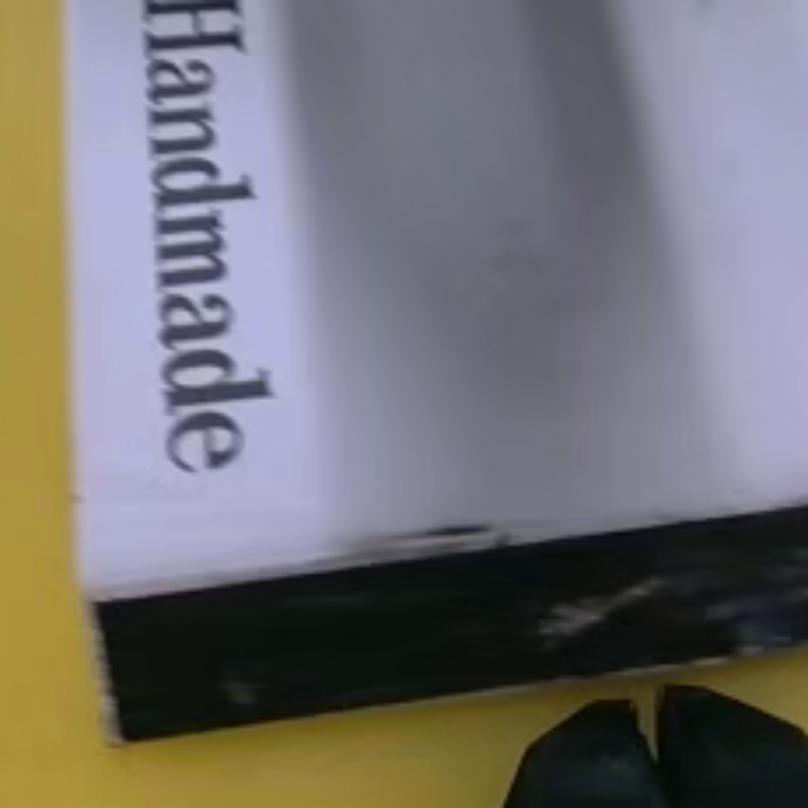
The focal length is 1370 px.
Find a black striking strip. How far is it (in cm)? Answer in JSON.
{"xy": [512, 617], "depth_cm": 10.3}
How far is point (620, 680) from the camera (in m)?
0.106
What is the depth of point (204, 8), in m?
0.128
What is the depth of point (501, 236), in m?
0.116
